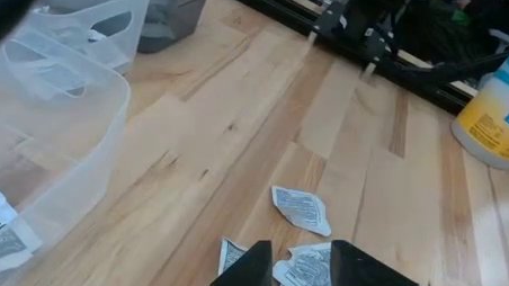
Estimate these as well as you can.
The axial distance from the jaws to the white packet near (302, 207) is 19.4 centimetres.
